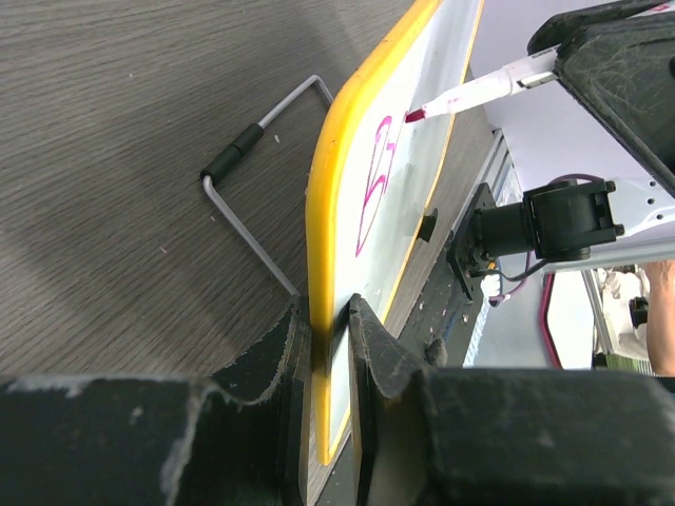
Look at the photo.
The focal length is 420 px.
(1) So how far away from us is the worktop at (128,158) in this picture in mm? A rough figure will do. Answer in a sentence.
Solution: From where the picture was taken, the worktop at (128,158) is about 189 mm away.
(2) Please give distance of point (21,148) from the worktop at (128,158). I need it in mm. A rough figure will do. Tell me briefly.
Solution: From point (21,148) to the worktop at (128,158) it is 41 mm.
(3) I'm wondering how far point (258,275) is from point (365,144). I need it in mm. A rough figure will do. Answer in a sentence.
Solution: The segment joining point (365,144) and point (258,275) has a length of 157 mm.
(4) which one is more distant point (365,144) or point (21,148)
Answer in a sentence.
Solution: Out of point (365,144) and point (21,148), the one further from the camera is point (21,148).
